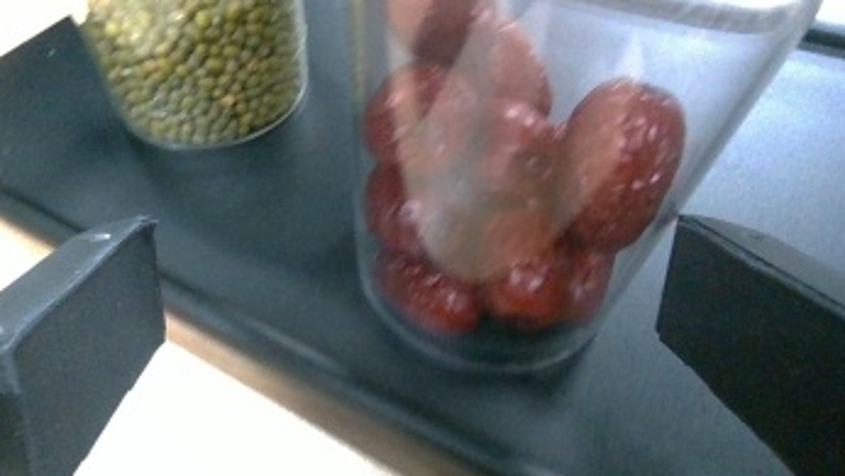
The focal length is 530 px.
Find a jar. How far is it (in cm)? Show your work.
Pixel: (196, 18)
Endpoints: (81, 28), (304, 28)
Size in the image = 304 - 81 = 223 px
Actual size ≈ 6.1 cm
Depth = focal length * actual size / size in the image = 530 * 6.1 / 223 = 14.5 cm
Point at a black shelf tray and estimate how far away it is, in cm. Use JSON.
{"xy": [619, 425], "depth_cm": 10.9}
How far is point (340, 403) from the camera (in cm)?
12.0
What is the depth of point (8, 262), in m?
0.148
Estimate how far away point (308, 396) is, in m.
0.123
